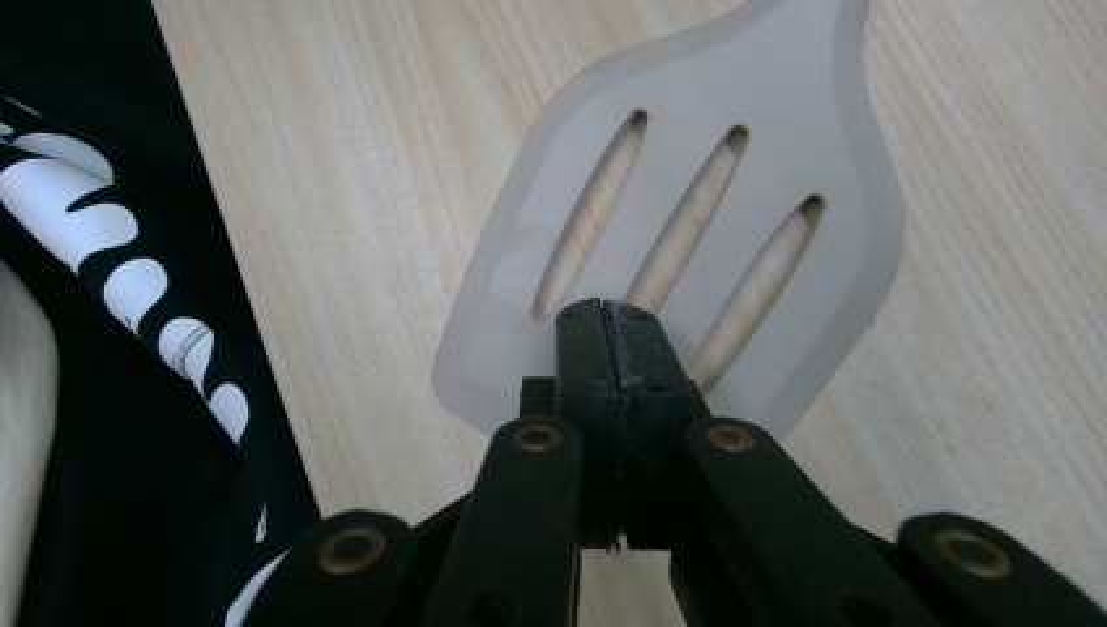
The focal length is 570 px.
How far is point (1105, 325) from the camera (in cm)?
10.3
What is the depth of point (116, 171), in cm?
15.1
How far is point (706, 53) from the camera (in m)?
0.119
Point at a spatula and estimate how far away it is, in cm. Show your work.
Location: (740, 233)
Endpoints: (494, 212), (902, 219)
Span in the image = √((902 − 494)² + (219 − 212)²) = 408 px
True span ≈ 8.1 cm
Distance = focal length × true span ÷ span in the image = 570 × 8.1 ÷ 408 = 11.3 cm
